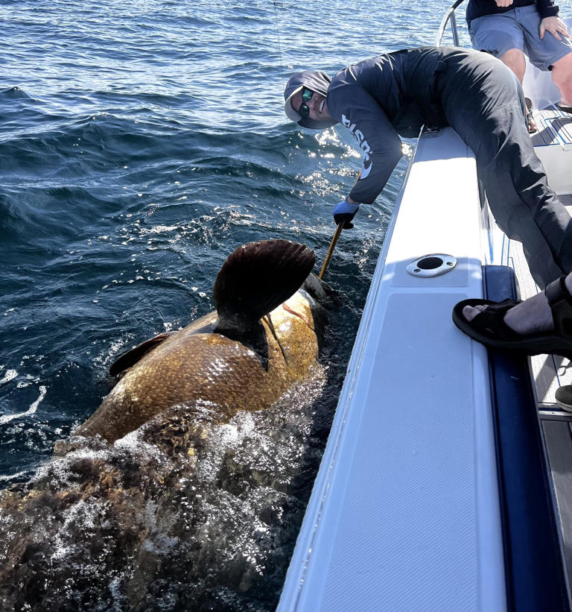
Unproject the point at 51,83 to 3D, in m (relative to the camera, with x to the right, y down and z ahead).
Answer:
(-4.36, -4.12, 10.31)

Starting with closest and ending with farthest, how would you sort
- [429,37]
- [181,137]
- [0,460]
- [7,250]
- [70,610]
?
[70,610] < [0,460] < [7,250] < [181,137] < [429,37]

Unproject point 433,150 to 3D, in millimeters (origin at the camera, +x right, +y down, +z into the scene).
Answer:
(1130, -1190, 4246)

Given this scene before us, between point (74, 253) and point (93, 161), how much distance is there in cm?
249

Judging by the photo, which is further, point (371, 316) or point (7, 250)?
point (7, 250)

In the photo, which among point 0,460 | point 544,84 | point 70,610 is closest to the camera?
point 70,610

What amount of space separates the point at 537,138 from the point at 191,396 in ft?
13.9

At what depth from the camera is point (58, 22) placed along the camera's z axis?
14.9 m

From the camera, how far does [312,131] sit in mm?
8547

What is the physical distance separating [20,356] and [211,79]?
9143 mm

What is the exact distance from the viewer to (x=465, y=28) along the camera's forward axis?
52.6ft

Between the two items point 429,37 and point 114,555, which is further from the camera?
point 429,37

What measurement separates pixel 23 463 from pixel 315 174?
5.30 m

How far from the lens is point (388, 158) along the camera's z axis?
4316mm

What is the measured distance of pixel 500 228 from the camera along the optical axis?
3471 millimetres

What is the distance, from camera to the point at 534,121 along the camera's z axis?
5.68m

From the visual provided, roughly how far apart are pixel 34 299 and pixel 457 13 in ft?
70.9

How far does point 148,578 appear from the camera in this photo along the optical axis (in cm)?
228

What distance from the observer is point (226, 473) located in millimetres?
2695

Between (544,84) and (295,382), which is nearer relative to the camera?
(295,382)

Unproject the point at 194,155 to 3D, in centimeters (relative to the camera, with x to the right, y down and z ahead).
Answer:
(-123, -203, 751)

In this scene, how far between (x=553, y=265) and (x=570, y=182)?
95.0 inches

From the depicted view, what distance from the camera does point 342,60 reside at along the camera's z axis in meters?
13.2
